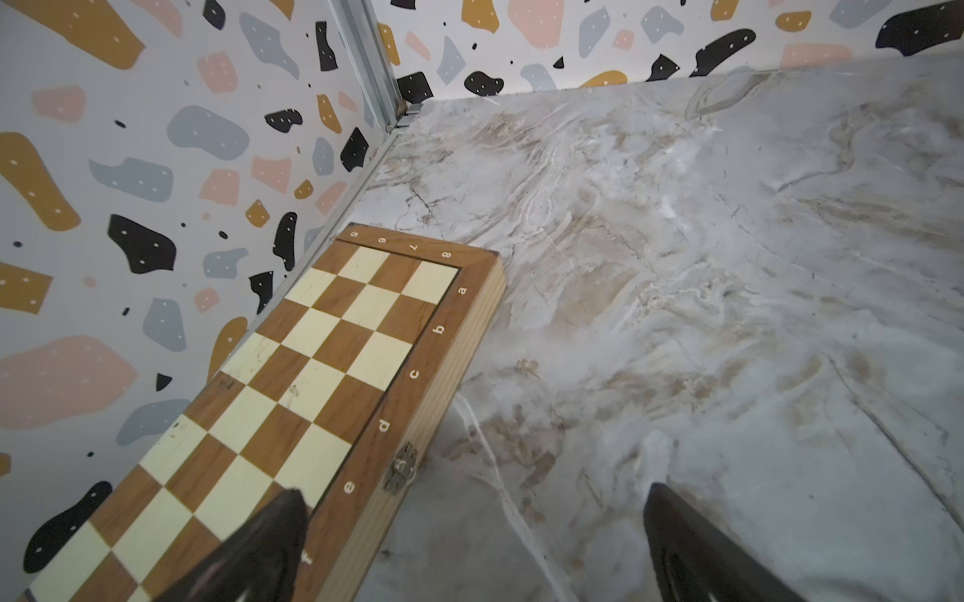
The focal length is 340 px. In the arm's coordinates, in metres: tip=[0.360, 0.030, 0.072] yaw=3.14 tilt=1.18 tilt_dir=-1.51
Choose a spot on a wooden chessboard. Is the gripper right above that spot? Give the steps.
Wooden chessboard: pixel (333, 392)
Where the gripper would land: (501, 543)
Offset right in the image ≈ -0.077 m
Offset up in the image ≈ 0.057 m
Image right, in the arm's axes = (cos(yaw), sin(yaw)) = (cos(3.14), sin(3.14)) = (-1.000, 0.002)
Image up, in the arm's axes = (-sin(yaw), cos(yaw)) = (-0.002, -1.000)
Move = offset right * image right + offset up * image up = -0.077 * (-1.000, 0.002) + 0.057 * (-0.002, -1.000) = (0.077, -0.057) m
Goal = tip + move = (0.360, 0.030) + (0.077, -0.057) = (0.437, -0.027) m
Distance to move = sqrt(0.077^2 + (-0.057)^2) = 0.096 m
Lined up (within 0.02 m)? 0.096 >= 0.02, so no
